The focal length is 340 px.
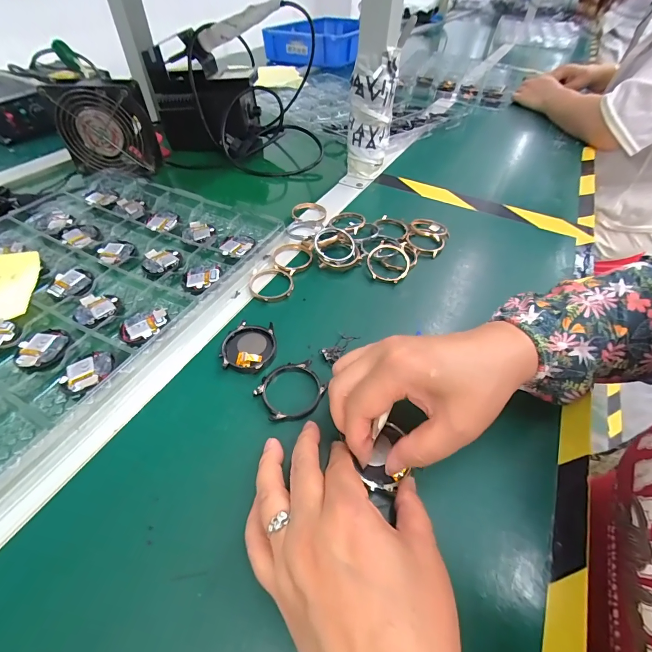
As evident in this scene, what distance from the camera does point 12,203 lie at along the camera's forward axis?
445 mm

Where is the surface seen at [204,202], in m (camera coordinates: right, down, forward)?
(-0.155, -0.159, 0.429)

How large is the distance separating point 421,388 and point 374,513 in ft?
0.232

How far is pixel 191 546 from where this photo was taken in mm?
205

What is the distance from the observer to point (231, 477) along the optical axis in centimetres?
23.0

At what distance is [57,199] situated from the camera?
46.6 cm

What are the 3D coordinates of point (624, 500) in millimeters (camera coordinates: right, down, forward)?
(177, 103, 209)

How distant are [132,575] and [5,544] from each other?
0.082 meters

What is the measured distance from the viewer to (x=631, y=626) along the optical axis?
173 mm

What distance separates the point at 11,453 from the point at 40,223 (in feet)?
1.030

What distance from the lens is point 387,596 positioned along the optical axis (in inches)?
5.68

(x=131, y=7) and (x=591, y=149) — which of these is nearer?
(x=131, y=7)

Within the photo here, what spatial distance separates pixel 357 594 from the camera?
0.478 feet

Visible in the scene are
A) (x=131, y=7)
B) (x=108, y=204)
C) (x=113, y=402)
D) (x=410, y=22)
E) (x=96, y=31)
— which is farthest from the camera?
(x=410, y=22)

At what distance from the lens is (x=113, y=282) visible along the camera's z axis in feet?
1.190

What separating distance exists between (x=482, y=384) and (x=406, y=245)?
24.5cm

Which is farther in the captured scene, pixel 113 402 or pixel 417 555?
pixel 113 402

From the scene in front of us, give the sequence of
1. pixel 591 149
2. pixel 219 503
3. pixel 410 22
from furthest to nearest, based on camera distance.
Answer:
pixel 410 22
pixel 591 149
pixel 219 503

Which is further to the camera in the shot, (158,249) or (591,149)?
(591,149)

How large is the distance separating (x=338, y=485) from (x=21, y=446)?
0.226 metres

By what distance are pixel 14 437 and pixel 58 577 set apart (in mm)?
107

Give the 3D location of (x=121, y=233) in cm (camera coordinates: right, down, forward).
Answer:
(-25.2, -11.5, 41.6)

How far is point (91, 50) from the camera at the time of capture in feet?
2.963
